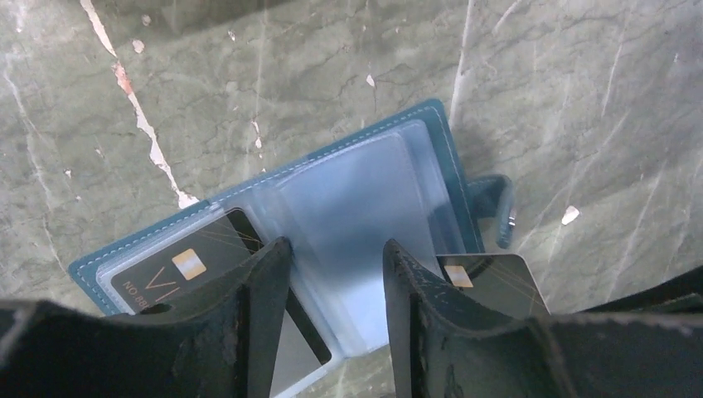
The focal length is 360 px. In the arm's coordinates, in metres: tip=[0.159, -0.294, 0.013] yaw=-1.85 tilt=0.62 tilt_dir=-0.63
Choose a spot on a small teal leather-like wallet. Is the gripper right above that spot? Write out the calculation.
Small teal leather-like wallet: at (379, 188)
Going straight down, the gripper lands at: (334, 240)
Error right in the picture ≈ 0.019 m
Error up in the picture ≈ 0.022 m
Picture right, in the arm's axes = (cos(yaw), sin(yaw)) = (cos(-1.85), sin(-1.85)) = (-0.276, -0.961)
Picture up, in the arm's axes = (-sin(yaw), cos(yaw)) = (0.961, -0.276)
Move = error right × picture right + error up × picture up = 0.019 × (-0.276, -0.961) + 0.022 × (0.961, -0.276) = (0.016, -0.024) m
Goal = tip + move = (0.159, -0.294) + (0.016, -0.024) = (0.175, -0.318) m
Distance to move = √(0.016² + (-0.024)²) = 0.029 m
Lined up (within 0.02 m)? 0.029 ≥ 0.02, so no
